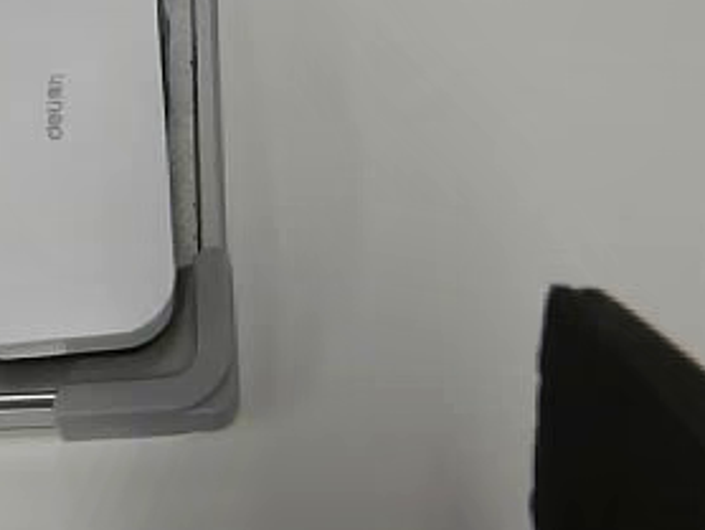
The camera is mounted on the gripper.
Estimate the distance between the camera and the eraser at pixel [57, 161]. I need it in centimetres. I'd say 30.3 centimetres.
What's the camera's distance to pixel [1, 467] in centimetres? I'd estimate 29.4 centimetres.
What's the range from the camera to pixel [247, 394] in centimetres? Depth: 30.5 centimetres.
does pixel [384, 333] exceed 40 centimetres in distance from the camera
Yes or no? no
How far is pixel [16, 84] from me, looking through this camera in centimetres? Estimated at 31.6 centimetres.
